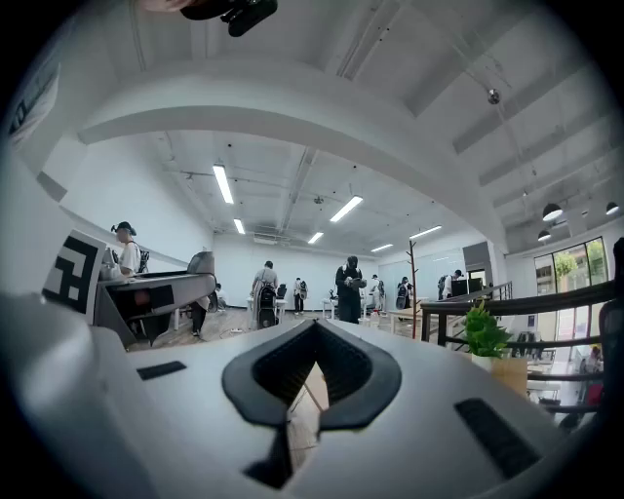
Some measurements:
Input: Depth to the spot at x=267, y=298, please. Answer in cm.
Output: approximately 272.2 centimeters
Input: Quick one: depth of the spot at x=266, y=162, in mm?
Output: approximately 2676 millimeters
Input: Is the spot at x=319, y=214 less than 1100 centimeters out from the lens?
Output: yes
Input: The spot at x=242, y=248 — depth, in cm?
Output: approximately 574.3 centimeters
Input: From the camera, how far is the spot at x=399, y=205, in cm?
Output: approximately 416.3 centimeters
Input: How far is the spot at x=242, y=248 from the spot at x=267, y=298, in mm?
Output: approximately 3808 millimeters
